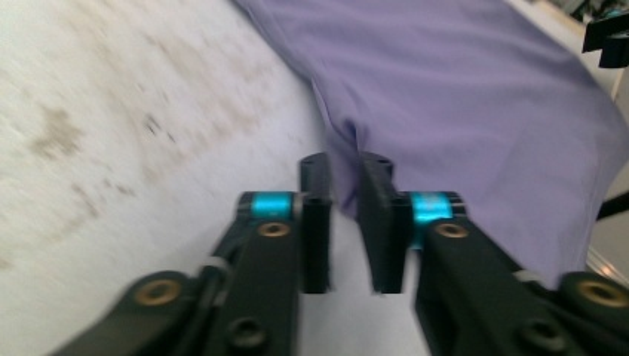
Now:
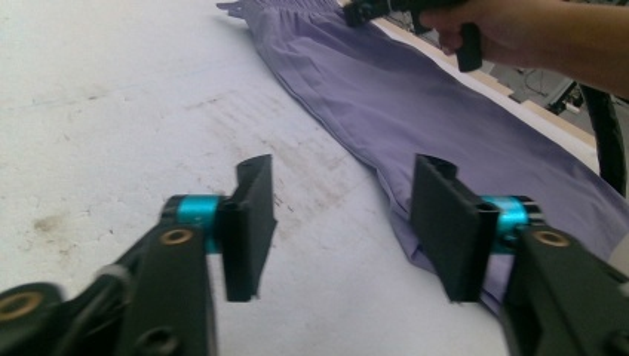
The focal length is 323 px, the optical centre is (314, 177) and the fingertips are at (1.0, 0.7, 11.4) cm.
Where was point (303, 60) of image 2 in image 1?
out of view
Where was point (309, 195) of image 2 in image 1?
[205, 116]
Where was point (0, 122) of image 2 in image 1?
out of view
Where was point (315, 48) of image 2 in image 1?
out of view
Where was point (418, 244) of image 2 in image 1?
[353, 190]
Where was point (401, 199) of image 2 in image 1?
[338, 120]
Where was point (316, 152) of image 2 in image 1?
[231, 57]
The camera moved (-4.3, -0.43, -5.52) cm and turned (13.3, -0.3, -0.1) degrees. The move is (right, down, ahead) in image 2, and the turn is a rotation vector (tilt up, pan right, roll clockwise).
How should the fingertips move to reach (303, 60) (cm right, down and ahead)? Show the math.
Same point in image 1: out of view, so can't triangulate
Depth by eye ≈ 28.7 cm
Right of the camera = (x − centre x) × depth / focal length = (303 − 314) × 28.7 / 323 = -1.0 cm
Down from the camera = (y − centre y) × depth / focal length = (60 − 177) × 28.7 / 323 = -10.4 cm
From the fingertips = (right, down, depth) − fingertips = (-1.0, -10.4, 28.7) − (1.0, 0.7, 11.4) = (-2.0, -11.1, 17.3) cm
Is that point where the fingertips would close? no
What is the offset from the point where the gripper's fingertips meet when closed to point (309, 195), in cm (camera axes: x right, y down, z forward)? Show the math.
Same point in image 1: (205, 116)
Lens distortion: small
Without the rotation = (205, 116) rotated by (-13.3, 0.3, 0.1) degrees = (209, 192)
Parallax in x = 209 − 309 = -100 px
Pixels from centre = 209 − 314 = -105 px
Depth = (focal length × move right − pixels from centre × move ahead) / parallax = (323 × (-4.3) − (-105) × (-5.52)) / (-100) = (-1388.9 − 579.6) / (-100) = -1968.5 / (-100) = 19.7 cm
Right of the camera = (x − centre x) × depth / focal length = (309 − 314) × 19.7 / 323 = -0.3 cm
Down from the camera = (y − centre y) × depth / focal length = (195 − 177) × 19.7 / 323 = 1.1 cm
From the fingertips = (right, down, depth) − fingertips = (-0.3, 1.1, 19.7) − (1.0, 0.7, 11.4) = (-1.3, 0.4, 8.3) cm
Is that point where the fingertips would close? no
